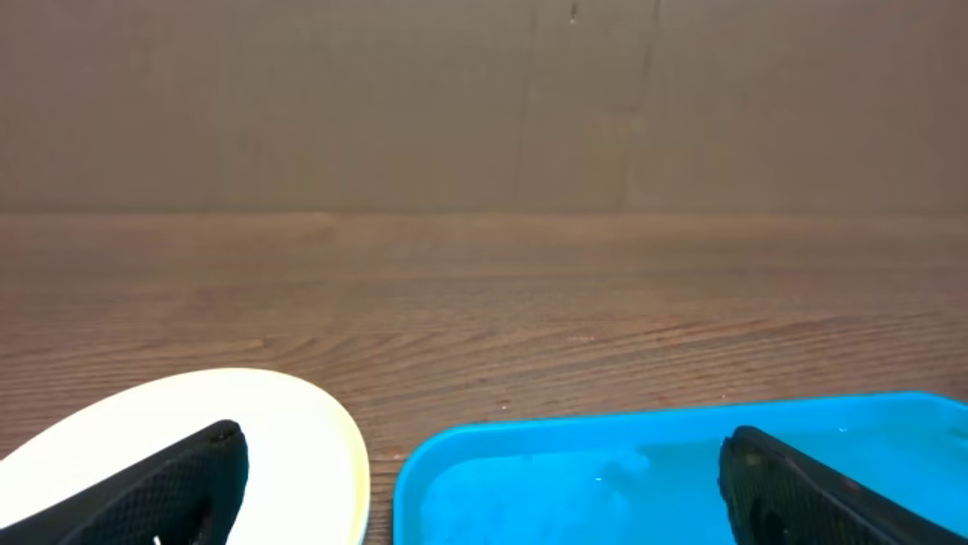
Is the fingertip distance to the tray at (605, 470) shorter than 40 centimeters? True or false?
true
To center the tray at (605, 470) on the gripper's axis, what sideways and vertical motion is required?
7.2 centimeters to the right, 16.2 centimeters down
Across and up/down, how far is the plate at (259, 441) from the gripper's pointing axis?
12.9 centimeters to the left, 13.7 centimeters down
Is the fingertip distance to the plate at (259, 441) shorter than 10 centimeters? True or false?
false
